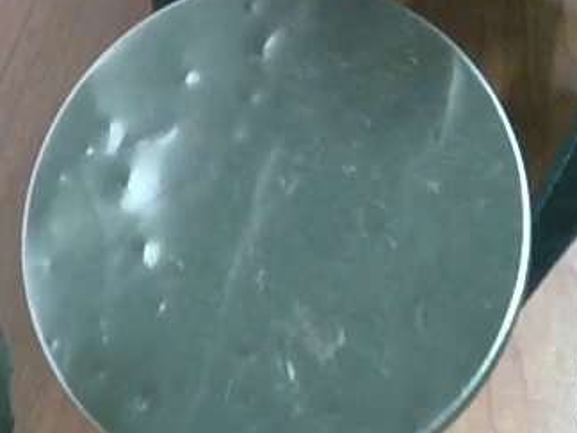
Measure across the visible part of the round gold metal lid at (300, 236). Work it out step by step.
Actual size ≈ 8.1 cm
Opposite edges: (24, 236), (528, 236)
Size in pixels = 528 − 24 = 504 px
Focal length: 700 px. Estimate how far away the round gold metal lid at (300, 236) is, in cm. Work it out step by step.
Depth = focal length × actual size ÷ size in pixels = 700 × 8.1 ÷ 504 = 11.2 cm
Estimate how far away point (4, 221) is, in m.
0.18
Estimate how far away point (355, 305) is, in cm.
10.4
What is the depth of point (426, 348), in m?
0.10
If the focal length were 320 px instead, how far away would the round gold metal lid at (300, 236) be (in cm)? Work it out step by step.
Depth = focal length × actual size ÷ size in pixels = 320 × 8.1 ÷ 504 = 5.1 cm
